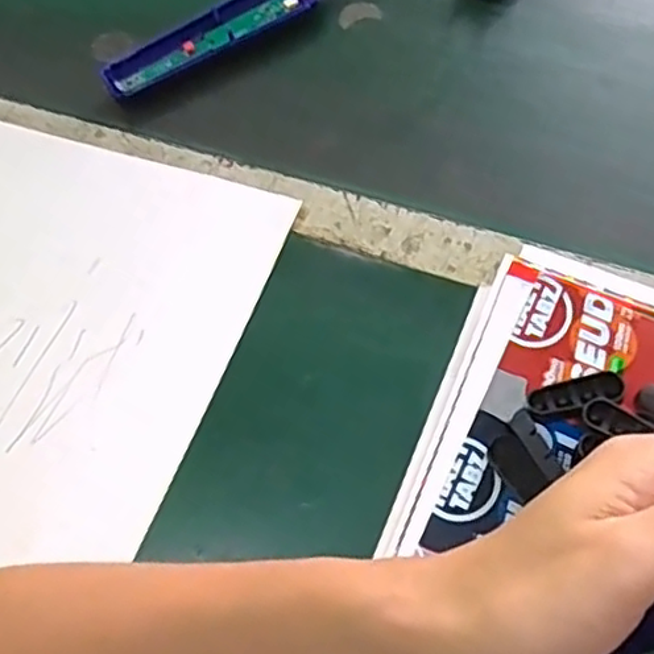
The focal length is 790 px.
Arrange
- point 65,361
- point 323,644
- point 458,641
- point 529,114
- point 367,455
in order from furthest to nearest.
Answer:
point 529,114 → point 65,361 → point 367,455 → point 323,644 → point 458,641

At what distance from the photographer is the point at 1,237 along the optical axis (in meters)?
0.48

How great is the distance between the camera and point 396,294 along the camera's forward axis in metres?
0.44

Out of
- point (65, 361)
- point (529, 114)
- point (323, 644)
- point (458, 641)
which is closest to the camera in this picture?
point (458, 641)

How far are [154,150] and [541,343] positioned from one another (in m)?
0.27

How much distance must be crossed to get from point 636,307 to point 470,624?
0.23 metres

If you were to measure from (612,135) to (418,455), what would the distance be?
0.24 m

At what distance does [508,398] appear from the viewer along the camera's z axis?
389 millimetres

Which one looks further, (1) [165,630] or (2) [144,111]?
(2) [144,111]

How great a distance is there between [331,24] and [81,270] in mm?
240

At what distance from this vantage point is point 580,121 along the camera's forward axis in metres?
0.49

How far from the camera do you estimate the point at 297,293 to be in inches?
17.54

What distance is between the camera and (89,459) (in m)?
0.42

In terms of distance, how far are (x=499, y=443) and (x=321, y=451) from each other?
0.299 ft

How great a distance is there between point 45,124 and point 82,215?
0.312ft

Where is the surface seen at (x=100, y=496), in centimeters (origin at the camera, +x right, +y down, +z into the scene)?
(-11.3, 8.5, 40.8)

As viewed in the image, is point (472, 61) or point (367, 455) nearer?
point (367, 455)

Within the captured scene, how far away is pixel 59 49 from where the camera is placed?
649 mm

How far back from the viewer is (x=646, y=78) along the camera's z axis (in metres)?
0.50

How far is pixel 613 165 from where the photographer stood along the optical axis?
0.47 meters

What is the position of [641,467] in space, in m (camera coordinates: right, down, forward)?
(0.099, 0.044, 0.244)

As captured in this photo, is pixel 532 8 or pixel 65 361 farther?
pixel 532 8

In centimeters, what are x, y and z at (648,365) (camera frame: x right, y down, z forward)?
(16.2, 2.0, 38.7)
